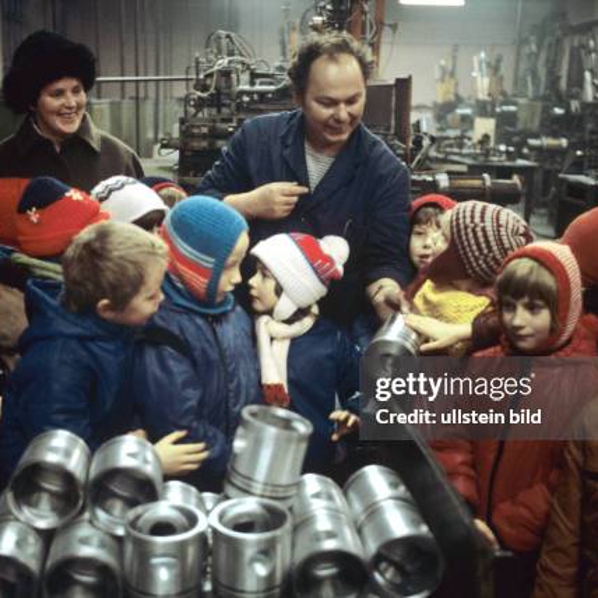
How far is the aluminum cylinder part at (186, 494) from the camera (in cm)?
106.0
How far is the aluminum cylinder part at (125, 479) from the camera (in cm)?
102.0
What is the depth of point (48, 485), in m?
1.011
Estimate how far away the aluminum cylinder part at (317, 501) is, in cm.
110.3
